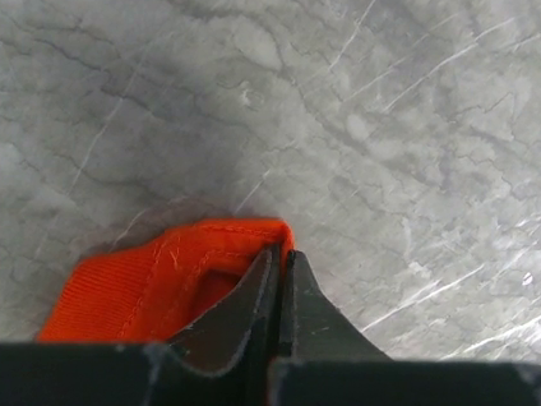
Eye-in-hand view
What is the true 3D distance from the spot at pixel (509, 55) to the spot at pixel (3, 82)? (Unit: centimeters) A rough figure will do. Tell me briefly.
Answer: They're about 14 cm apart.
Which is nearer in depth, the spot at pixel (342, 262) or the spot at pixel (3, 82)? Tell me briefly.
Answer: Pretty sure it's the spot at pixel (3, 82).
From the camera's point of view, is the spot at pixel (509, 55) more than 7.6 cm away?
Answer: yes
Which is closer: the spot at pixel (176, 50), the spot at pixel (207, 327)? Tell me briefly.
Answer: Pretty sure it's the spot at pixel (207, 327).
